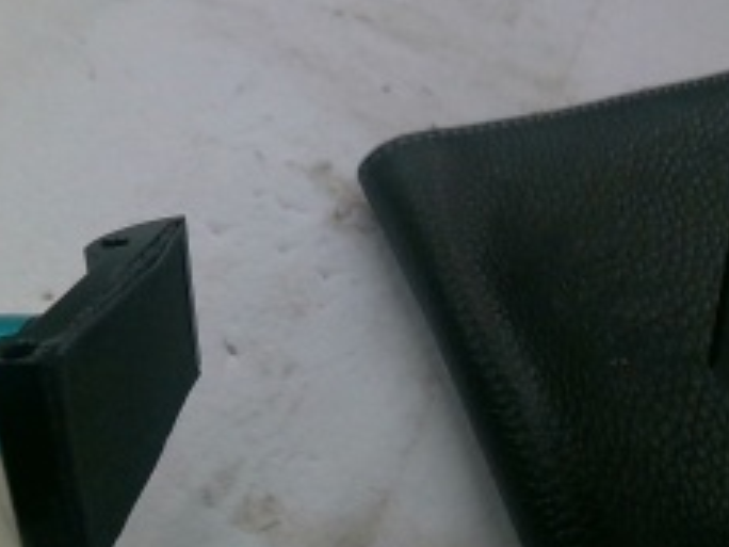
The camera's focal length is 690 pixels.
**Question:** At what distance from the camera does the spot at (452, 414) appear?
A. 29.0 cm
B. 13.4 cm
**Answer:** B. 13.4 cm

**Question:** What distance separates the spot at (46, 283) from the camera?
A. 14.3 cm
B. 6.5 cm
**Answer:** A. 14.3 cm

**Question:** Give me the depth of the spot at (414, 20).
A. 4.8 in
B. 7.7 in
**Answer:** B. 7.7 in

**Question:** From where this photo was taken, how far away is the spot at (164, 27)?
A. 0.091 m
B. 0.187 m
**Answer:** B. 0.187 m

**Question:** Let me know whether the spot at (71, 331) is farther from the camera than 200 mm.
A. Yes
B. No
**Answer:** B. No

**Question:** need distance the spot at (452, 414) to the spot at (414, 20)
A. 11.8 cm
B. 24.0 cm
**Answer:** A. 11.8 cm

